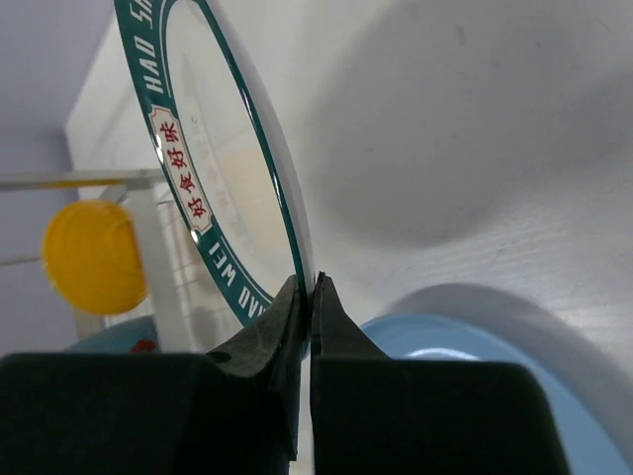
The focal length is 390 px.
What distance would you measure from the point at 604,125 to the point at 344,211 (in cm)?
15.7

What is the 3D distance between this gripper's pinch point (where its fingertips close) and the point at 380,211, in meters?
0.120

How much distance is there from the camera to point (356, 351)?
77mm

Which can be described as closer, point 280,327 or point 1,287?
point 280,327

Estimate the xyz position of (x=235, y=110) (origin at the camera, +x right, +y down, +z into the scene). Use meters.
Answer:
(-0.046, -0.065, 0.201)

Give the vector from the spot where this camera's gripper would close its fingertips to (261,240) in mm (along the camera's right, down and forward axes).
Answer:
(-31, -15, 73)

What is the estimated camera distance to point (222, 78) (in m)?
0.196

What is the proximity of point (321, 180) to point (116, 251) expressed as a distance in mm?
232

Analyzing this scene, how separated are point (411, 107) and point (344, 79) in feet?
0.189

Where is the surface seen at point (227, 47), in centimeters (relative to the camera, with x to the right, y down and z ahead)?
(-2.9, -5.7, 11.7)

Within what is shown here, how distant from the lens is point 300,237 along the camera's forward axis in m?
0.125

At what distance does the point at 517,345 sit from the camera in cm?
20.7

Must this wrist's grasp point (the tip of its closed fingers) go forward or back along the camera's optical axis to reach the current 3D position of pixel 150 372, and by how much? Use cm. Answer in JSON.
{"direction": "back", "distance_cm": 11.6}

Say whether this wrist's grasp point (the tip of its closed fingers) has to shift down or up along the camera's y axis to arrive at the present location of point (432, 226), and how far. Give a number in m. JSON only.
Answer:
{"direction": "up", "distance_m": 0.024}

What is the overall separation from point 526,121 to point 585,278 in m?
0.080

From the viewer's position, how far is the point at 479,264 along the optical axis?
217 millimetres

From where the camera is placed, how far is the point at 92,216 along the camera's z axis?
1.273ft

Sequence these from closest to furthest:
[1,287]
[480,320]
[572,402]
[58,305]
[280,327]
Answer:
[280,327] → [572,402] → [480,320] → [1,287] → [58,305]

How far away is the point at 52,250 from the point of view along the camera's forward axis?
36.0cm

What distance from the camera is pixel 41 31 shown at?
0.563 metres

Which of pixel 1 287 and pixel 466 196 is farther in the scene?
pixel 1 287

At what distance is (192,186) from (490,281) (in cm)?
18.8

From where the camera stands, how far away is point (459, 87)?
0.675 feet

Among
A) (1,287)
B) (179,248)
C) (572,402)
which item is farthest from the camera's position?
(1,287)

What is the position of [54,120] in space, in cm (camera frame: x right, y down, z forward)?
(-55.8, -23.9, 79.5)

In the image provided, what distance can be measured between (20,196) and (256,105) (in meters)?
0.902

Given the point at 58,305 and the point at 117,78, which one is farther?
the point at 58,305
